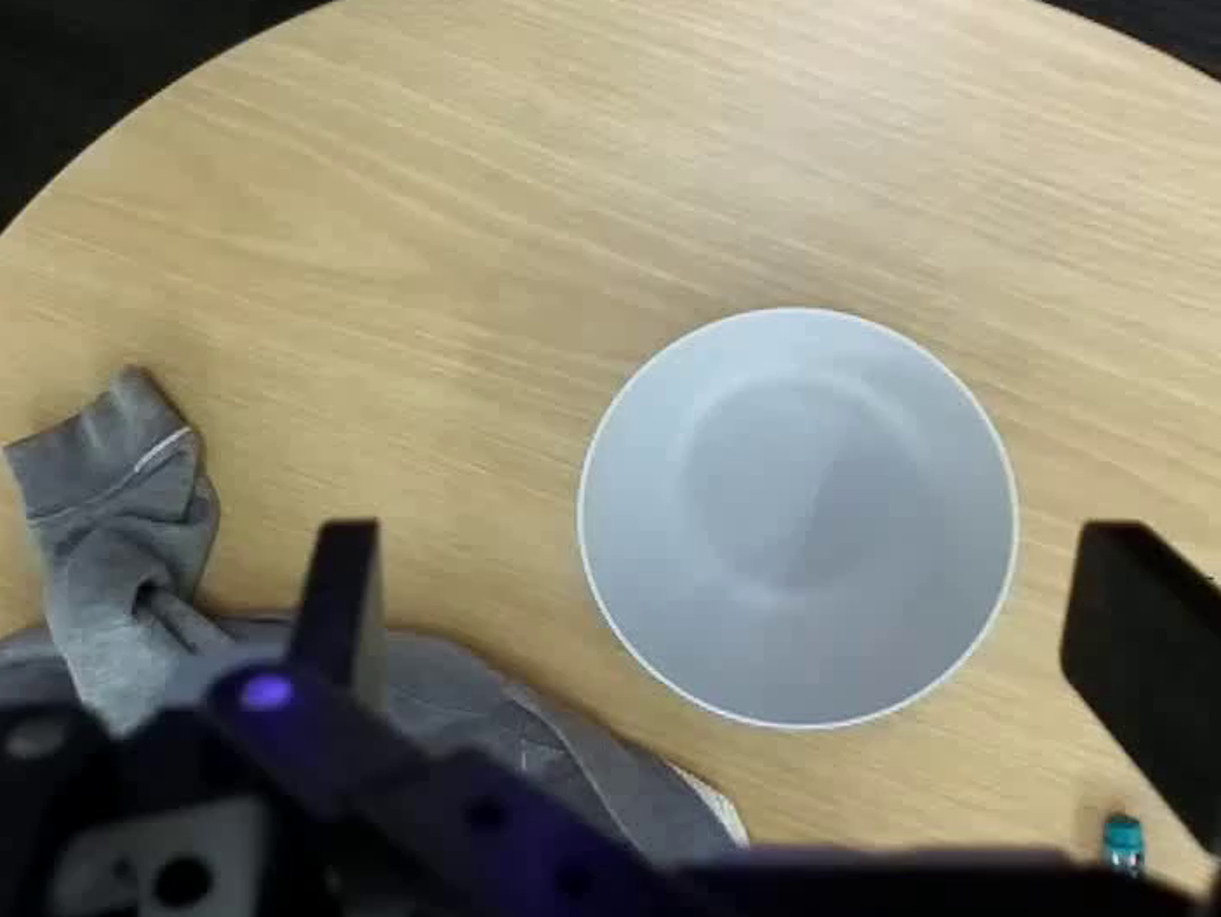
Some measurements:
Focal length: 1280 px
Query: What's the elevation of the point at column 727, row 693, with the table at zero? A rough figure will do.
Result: Its height is 0.06 m.
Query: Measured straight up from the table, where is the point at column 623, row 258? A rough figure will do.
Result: It's 0.00 m up.
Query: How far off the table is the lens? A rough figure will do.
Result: The camera is at 0.57 m.
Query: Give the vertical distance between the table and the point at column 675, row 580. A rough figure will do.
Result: It's 0.02 m up.
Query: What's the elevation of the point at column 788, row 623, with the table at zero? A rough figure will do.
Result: It's 0.02 m up.
